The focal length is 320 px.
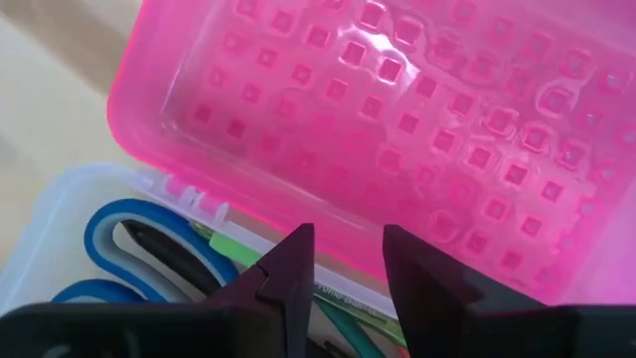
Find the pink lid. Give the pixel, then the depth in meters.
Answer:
(398, 118), 0.142 meters

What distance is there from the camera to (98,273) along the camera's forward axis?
0.147 m

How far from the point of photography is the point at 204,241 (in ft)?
0.455

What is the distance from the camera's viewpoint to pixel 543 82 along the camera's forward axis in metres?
0.140

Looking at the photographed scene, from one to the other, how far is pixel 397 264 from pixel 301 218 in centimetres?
6.1

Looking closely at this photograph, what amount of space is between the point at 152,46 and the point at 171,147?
0.046m

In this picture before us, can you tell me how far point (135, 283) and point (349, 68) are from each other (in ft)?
0.427

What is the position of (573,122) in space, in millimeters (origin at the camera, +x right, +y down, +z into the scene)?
(112, -26, 140)

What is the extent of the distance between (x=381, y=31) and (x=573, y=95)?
89 millimetres

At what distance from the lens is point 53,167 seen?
15.0 centimetres

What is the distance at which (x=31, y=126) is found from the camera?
15.1 cm

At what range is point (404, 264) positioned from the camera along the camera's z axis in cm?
8.5

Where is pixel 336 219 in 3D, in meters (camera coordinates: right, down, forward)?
(0.008, 0.017, 0.144)

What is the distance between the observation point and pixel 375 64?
141mm

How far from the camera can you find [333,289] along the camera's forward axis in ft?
0.462

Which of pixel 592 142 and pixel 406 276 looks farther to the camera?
pixel 592 142

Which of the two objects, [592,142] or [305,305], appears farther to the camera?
[592,142]
